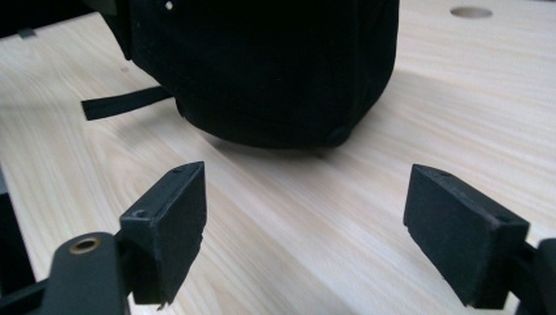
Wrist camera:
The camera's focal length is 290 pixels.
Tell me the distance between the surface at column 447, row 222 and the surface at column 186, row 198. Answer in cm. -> Roughly 7.1 centimetres in a straight line.
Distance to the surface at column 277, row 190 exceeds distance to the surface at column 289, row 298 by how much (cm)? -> Roughly 4.7 centimetres farther from the camera.
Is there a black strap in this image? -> Yes.
